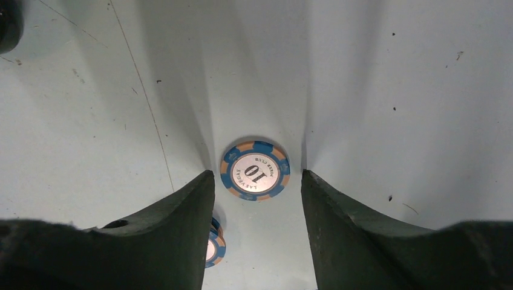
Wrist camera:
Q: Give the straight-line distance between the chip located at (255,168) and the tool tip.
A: 4 millimeters
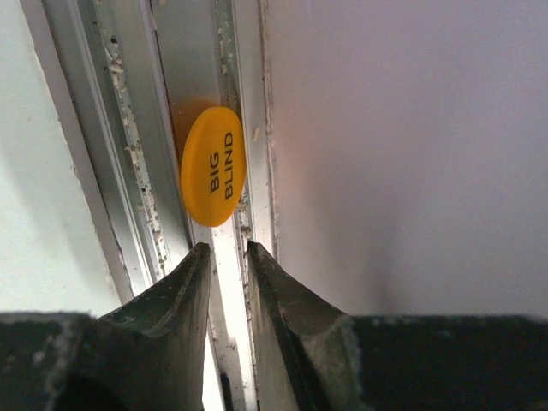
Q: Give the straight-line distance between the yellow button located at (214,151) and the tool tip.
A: 39 millimeters
